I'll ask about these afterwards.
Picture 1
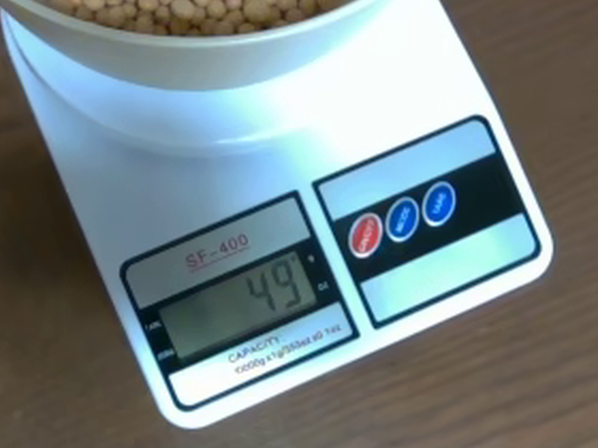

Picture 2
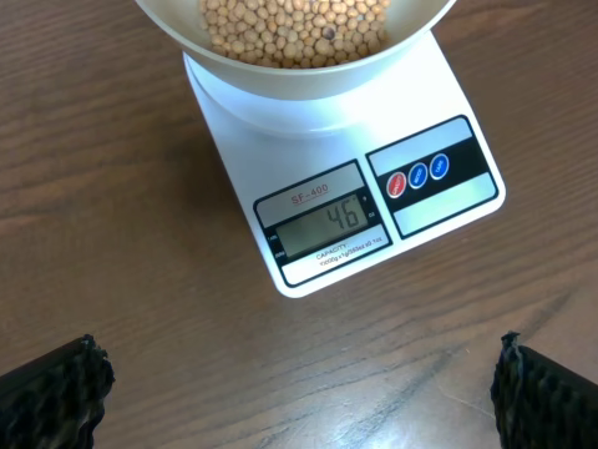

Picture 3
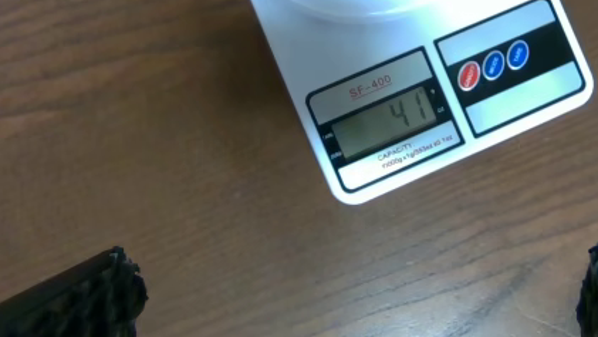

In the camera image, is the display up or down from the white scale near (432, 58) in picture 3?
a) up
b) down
b

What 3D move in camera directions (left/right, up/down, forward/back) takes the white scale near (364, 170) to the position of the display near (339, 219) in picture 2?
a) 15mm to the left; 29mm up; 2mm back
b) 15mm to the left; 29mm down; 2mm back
b

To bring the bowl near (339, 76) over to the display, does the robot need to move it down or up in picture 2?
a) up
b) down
b

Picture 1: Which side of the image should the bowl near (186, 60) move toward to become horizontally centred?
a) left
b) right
b

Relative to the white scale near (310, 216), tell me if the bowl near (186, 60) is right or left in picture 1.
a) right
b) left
b

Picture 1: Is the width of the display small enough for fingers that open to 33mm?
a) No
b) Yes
b

